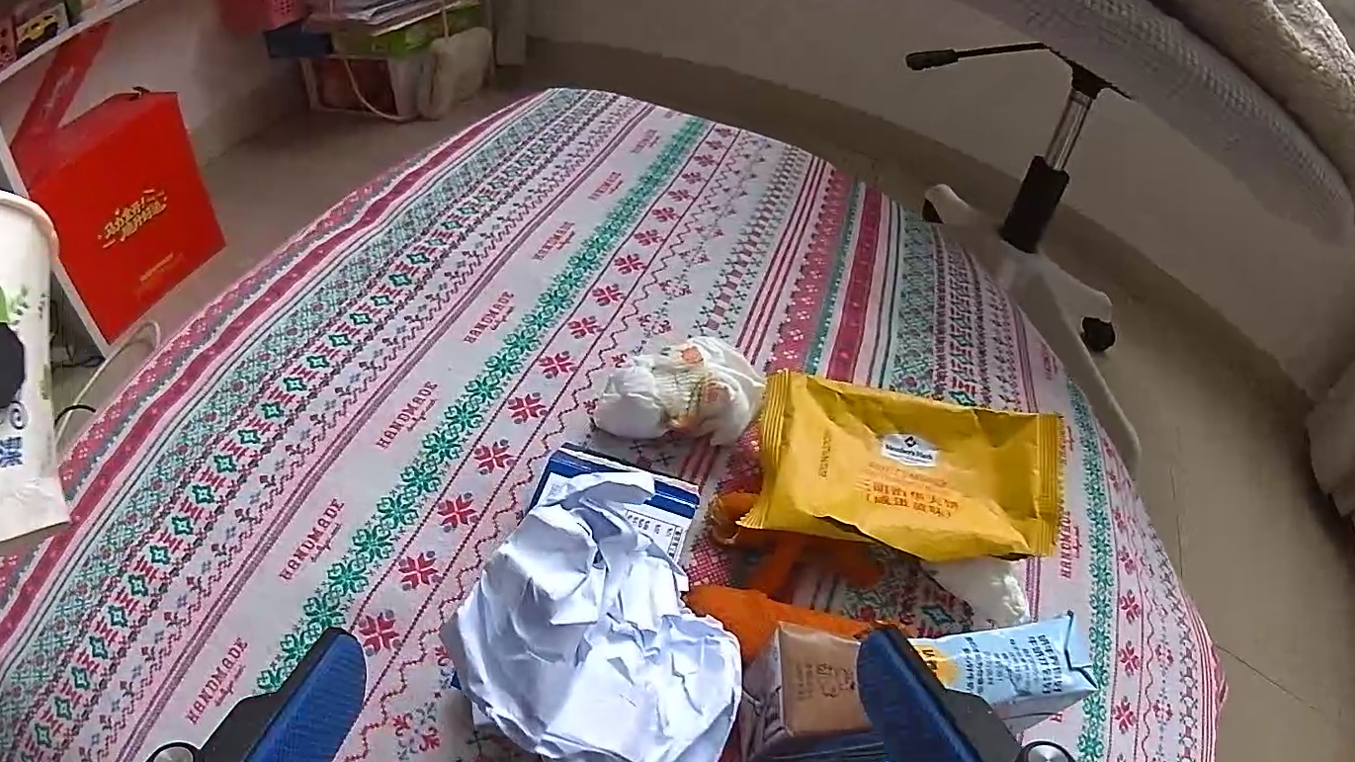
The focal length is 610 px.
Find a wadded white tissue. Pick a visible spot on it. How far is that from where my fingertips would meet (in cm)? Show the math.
Where the fingertips would meet: pixel (620, 635), depth ≈ 12.9 cm
Wadded white tissue: pixel (678, 388), depth ≈ 23.5 cm
Forward = object depth − fingertip depth = 23.5 − 12.9 = 10.6 cm
Right of the fingertips ≈ 2.3 cm
Down from the fingertips ≈ -6.7 cm
Distance = √(forward² + right² + down²) = √(10.6² + 2.3² + (-6.7)²) = 12.7 cm
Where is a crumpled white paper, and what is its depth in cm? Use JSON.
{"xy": [600, 659], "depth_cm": 13.5}
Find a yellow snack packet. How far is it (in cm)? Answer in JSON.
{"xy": [904, 466], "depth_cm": 22.1}
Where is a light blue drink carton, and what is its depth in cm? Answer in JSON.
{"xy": [999, 671], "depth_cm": 14.9}
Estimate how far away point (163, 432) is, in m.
0.25
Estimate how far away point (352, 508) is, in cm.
23.5
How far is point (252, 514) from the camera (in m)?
0.23
